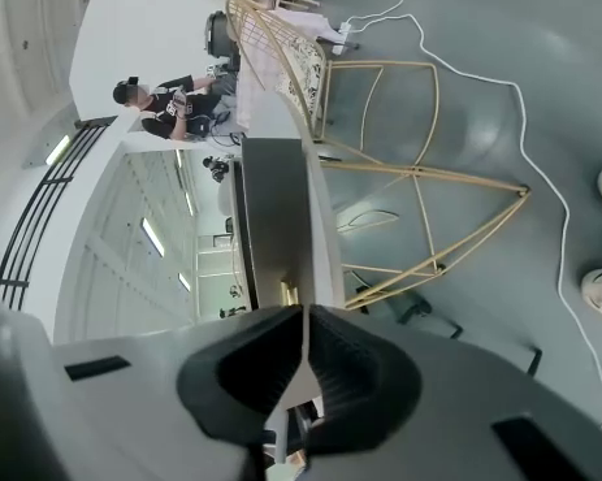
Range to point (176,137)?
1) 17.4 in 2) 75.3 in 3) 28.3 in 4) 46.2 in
4)

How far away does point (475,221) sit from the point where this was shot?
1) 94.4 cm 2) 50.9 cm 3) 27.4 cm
2)

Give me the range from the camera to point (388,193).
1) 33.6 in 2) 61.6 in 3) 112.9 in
1)

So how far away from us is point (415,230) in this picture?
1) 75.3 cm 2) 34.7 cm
1)

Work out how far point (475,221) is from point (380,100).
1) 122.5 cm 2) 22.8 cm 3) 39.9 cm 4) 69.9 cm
4)

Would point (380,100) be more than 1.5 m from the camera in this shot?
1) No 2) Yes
1)

